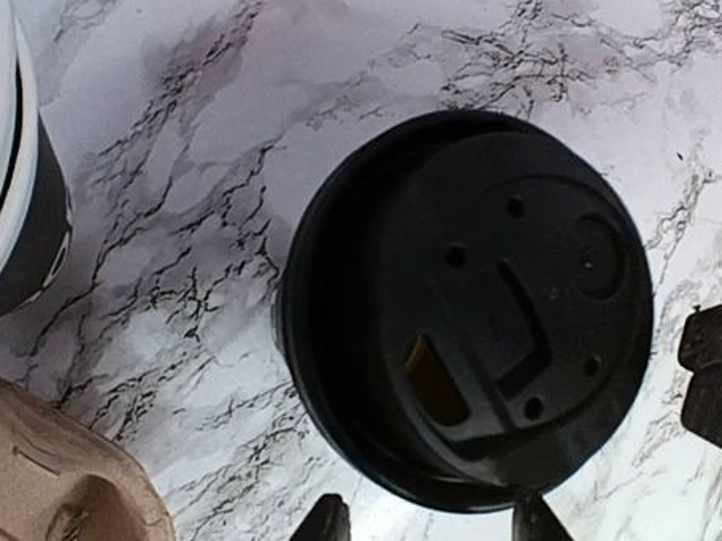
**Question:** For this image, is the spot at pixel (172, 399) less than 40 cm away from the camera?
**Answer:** yes

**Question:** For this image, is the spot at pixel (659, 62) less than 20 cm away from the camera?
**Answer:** no

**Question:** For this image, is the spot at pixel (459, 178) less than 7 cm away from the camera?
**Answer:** no

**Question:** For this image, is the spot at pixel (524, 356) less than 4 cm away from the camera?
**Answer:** no

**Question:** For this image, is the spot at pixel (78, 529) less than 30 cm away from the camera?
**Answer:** yes

